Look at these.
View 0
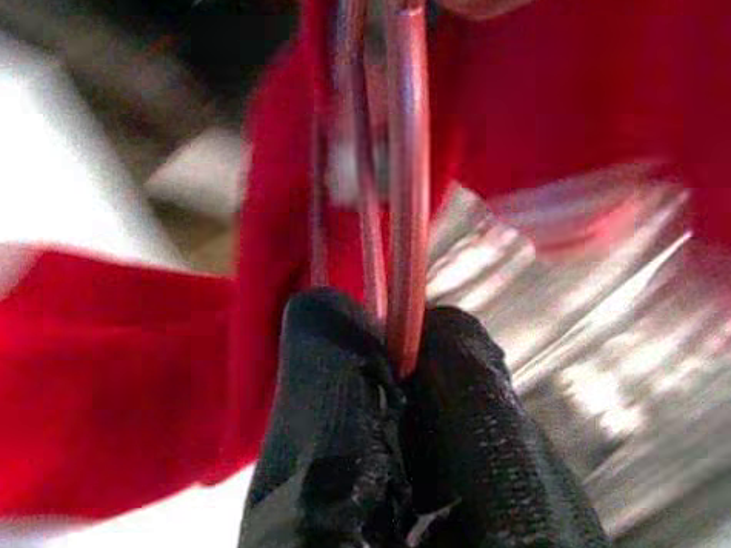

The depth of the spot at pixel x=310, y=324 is 77 mm.
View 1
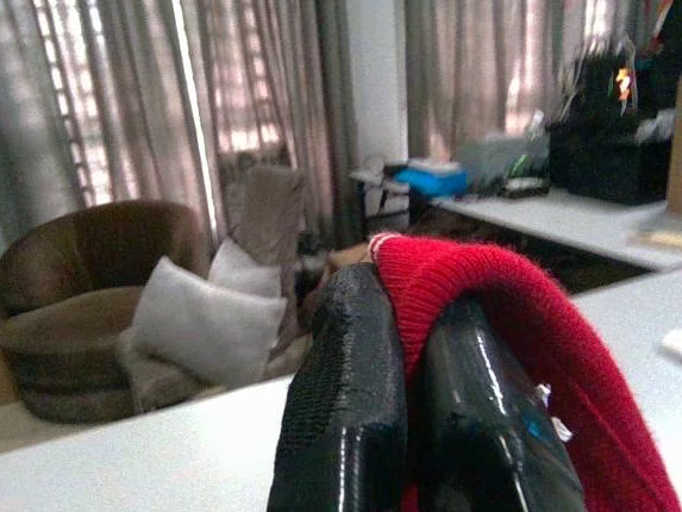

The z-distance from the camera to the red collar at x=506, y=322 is 80 mm.
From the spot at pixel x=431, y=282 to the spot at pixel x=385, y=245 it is 14 mm.
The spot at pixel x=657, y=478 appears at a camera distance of 77 mm.
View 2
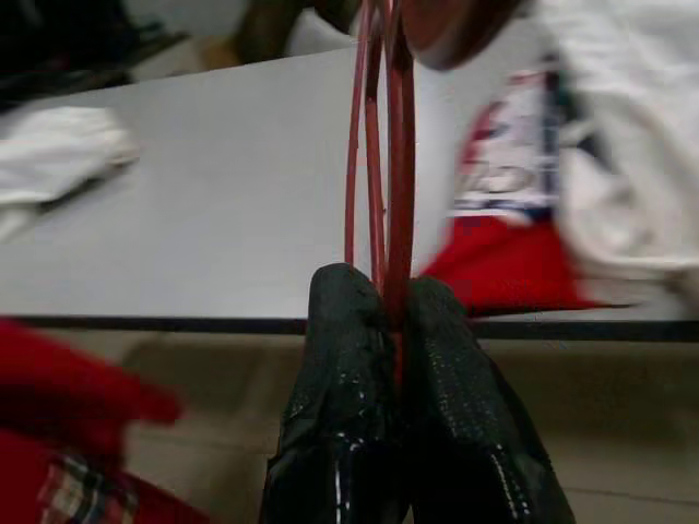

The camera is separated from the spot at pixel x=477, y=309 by 227 mm.
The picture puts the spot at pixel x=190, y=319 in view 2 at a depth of 294 mm.
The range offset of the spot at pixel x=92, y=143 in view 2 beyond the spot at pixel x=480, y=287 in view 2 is 243 mm.
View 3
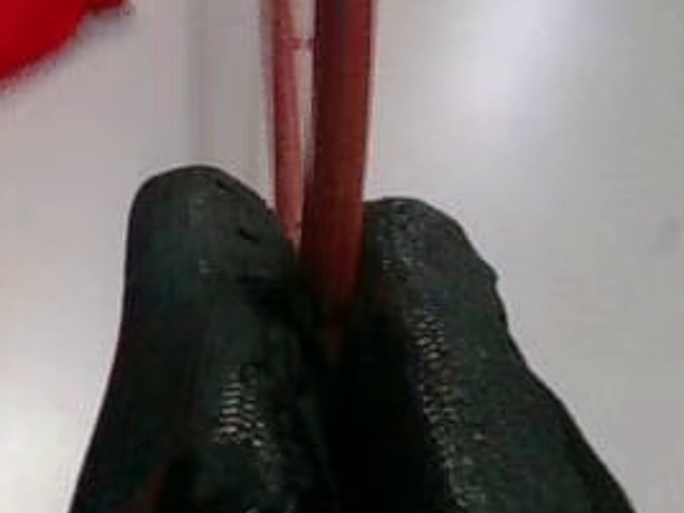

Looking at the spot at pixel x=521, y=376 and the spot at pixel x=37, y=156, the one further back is the spot at pixel x=37, y=156.
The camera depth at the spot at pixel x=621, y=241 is 418 mm.
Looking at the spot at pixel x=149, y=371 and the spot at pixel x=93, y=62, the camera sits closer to the spot at pixel x=149, y=371.
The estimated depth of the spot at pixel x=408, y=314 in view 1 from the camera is 69 mm.
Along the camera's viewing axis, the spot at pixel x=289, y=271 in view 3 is 79 mm out.
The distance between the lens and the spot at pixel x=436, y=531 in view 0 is 62 mm.
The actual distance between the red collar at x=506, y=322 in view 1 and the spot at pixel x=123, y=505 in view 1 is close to 512 mm.
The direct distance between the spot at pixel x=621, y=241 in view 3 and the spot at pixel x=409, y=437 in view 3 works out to 366 mm.
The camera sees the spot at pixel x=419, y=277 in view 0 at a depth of 75 mm.
